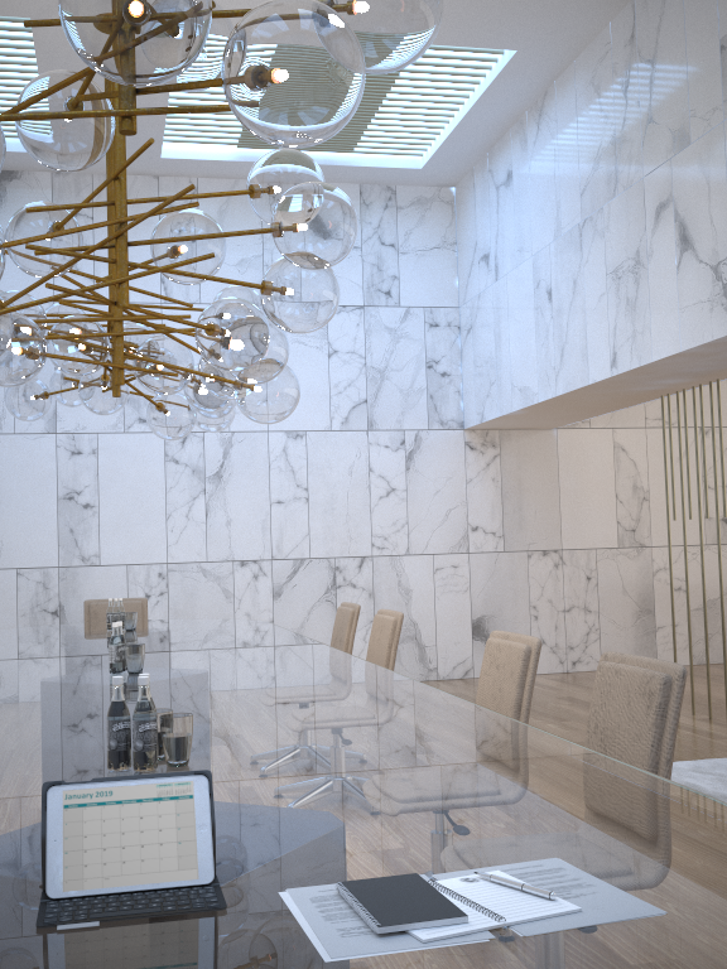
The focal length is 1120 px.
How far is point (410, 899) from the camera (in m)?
1.515
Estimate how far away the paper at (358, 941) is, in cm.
150.0
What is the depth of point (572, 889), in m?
1.569
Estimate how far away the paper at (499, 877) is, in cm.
156.9
